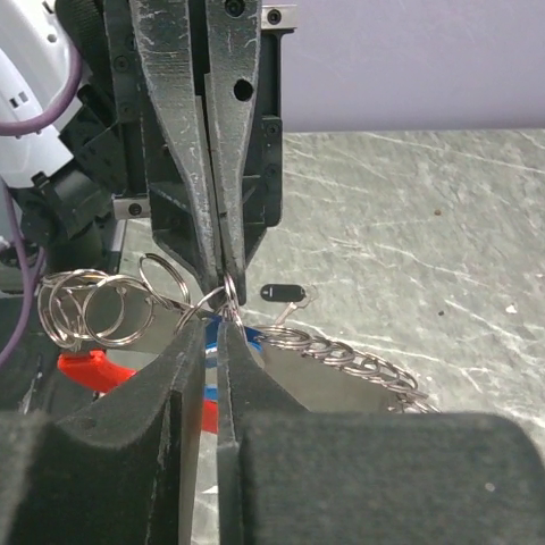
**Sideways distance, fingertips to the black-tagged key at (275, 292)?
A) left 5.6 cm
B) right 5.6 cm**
B

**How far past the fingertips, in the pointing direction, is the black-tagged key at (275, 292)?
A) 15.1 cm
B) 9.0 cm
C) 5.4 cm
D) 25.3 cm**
D

